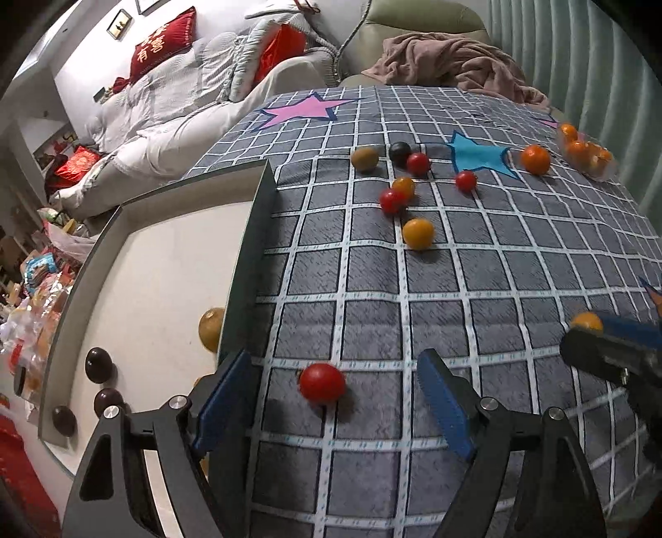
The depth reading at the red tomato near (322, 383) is 111 mm.
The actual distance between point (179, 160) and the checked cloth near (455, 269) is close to 1337 mm.
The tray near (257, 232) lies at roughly 178 mm from the camera.
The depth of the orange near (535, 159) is 200 mm.
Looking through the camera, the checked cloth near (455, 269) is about 158 mm away.
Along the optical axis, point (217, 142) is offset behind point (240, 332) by 219 mm.
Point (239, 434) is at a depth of 109 mm.
